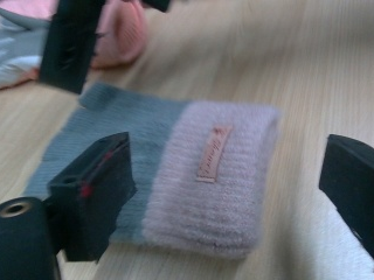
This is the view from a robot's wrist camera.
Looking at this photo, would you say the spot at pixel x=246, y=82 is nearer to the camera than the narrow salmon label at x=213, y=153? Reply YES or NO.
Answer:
NO
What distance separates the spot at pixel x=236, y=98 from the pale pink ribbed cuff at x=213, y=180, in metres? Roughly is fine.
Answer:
0.08
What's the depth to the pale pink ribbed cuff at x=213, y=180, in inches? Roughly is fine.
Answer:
5
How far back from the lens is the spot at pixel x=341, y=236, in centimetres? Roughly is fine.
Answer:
12
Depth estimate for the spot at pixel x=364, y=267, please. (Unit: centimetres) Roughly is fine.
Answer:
11
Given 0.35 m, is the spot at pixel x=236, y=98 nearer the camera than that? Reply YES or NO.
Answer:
YES
